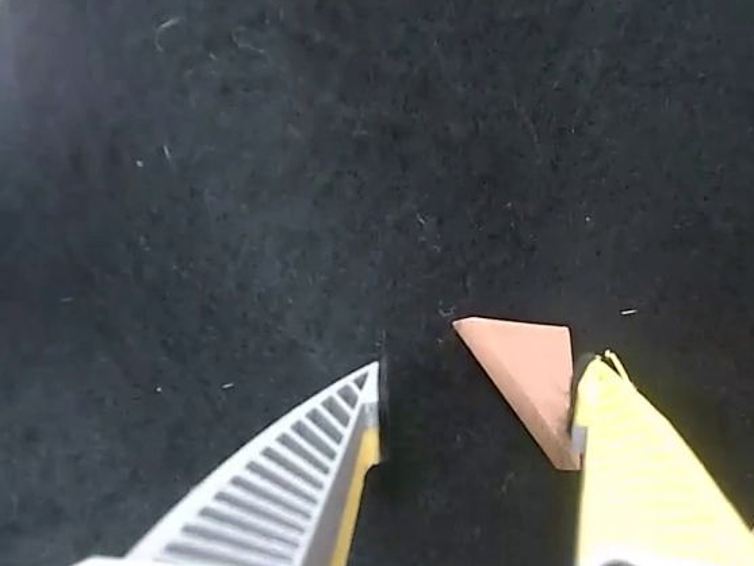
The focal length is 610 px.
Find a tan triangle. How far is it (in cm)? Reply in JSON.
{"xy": [521, 371], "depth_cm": 16.5}
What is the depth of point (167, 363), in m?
0.17
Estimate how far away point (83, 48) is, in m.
0.17
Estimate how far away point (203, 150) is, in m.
0.17
